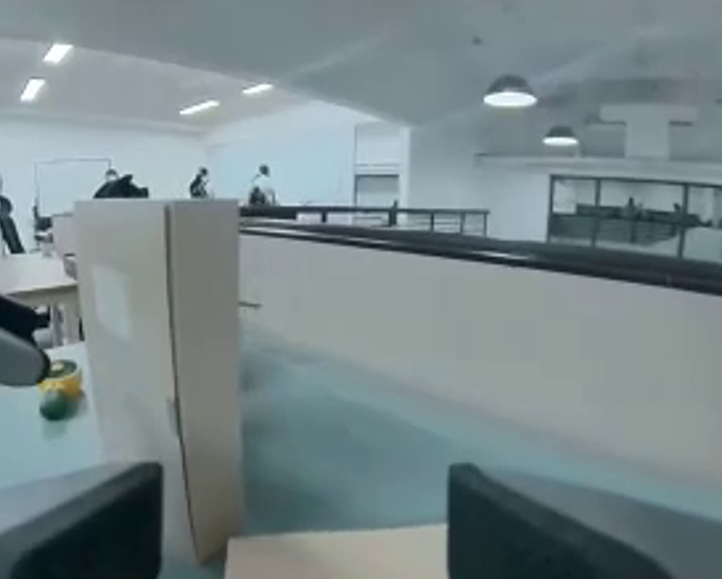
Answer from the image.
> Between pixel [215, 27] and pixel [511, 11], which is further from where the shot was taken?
Of pixel [511, 11] and pixel [215, 27], the more remote from the camera is pixel [511, 11].
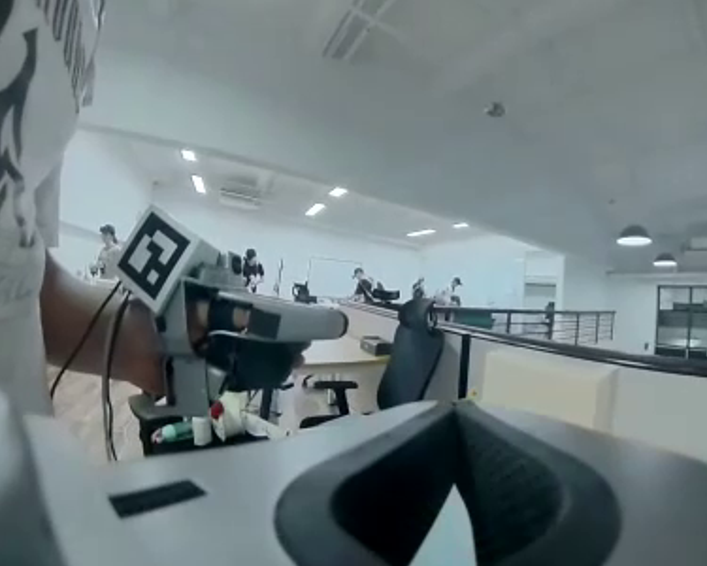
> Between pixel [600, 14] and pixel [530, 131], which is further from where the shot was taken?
Of pixel [530, 131] and pixel [600, 14], the more remote from the camera is pixel [530, 131].
